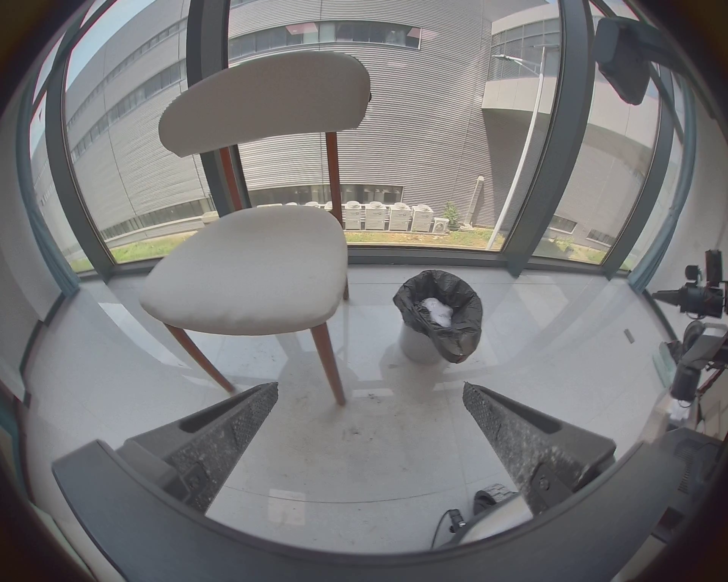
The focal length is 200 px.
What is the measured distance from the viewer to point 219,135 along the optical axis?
0.295 meters

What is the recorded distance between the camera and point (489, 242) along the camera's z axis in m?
1.035

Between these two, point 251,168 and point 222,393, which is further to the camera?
point 251,168

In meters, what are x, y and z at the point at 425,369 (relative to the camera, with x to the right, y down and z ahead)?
(0.209, 0.265, 0.624)

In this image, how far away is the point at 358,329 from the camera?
729 mm

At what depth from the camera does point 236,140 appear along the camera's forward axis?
0.320 metres

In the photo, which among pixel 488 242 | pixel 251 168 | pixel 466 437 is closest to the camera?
pixel 466 437

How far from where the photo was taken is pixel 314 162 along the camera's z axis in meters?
0.725

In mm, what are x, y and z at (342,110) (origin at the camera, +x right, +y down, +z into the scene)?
(-39, -328, 279)

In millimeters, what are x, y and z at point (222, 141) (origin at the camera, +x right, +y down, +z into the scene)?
(-315, -334, 311)

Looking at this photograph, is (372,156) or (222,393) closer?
(222,393)

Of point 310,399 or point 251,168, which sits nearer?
point 310,399

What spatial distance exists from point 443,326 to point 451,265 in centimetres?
66.4

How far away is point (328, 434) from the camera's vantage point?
0.475m

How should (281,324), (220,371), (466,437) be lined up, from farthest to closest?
1. (220,371)
2. (466,437)
3. (281,324)

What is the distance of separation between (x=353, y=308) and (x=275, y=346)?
334 millimetres

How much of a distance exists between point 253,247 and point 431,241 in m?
0.923

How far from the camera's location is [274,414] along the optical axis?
501mm

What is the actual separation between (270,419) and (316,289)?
493mm

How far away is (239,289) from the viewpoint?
25.0cm

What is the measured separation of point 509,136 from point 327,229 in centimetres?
96.5

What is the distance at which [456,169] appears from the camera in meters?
0.756

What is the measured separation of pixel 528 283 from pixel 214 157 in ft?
5.377
